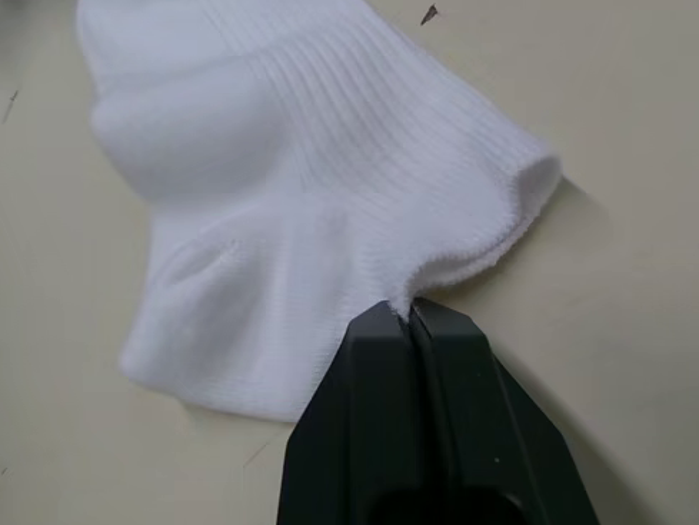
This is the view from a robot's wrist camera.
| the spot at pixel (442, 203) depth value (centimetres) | 10.5 |
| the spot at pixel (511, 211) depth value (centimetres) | 9.8 |
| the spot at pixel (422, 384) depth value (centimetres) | 7.4 |
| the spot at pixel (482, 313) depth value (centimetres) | 10.1 |
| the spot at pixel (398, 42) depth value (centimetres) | 12.6 |
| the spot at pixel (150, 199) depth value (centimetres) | 13.6 |
